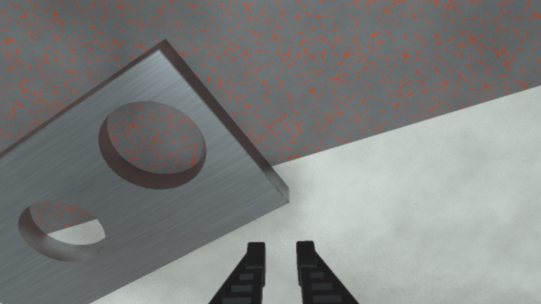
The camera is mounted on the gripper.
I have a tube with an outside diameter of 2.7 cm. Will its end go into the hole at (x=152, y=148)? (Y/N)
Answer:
Y
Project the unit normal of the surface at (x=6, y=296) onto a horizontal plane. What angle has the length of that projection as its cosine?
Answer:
around 90 degrees
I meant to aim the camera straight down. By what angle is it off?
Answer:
around 34 degrees
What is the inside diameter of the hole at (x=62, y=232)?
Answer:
around 4.7 cm
